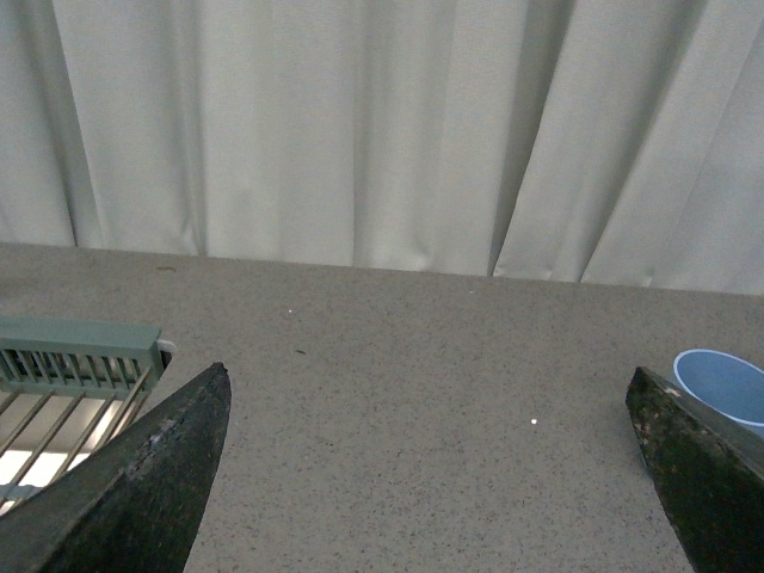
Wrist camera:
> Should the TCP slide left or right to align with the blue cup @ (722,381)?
Right.
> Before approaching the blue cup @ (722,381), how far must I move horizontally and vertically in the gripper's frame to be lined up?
Right: 28.0 cm / down: 19.7 cm.
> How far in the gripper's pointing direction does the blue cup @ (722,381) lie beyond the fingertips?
23.0 cm.
